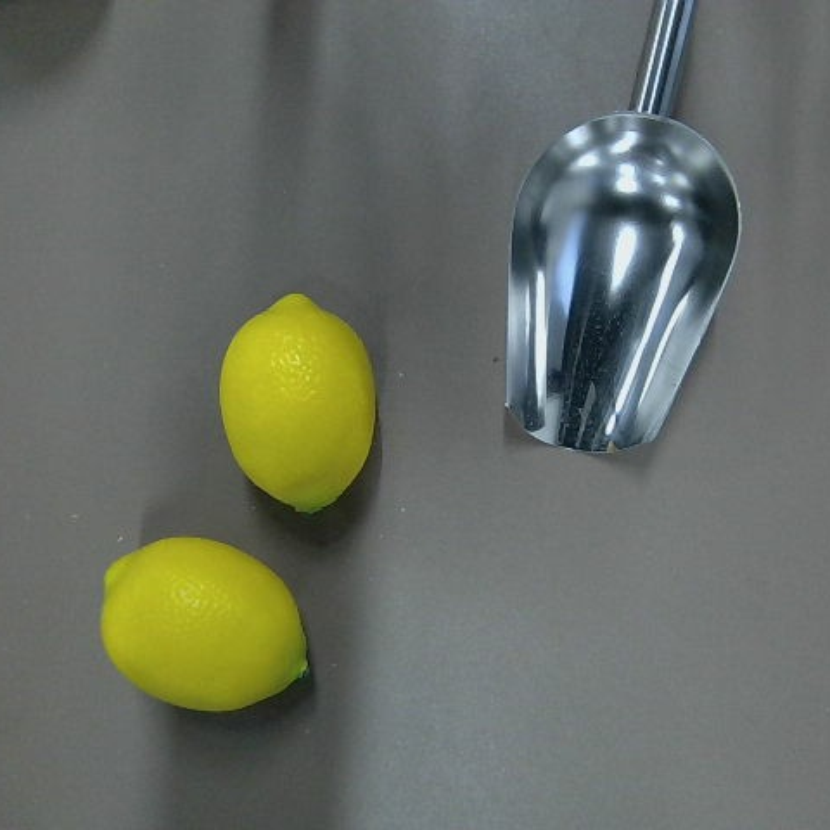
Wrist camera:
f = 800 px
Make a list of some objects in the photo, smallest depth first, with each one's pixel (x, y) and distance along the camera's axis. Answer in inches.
- yellow lemon: [298, 403], 12.6 in
- yellow lemon: [194, 623], 12.6 in
- metal scoop: [626, 230], 13.7 in

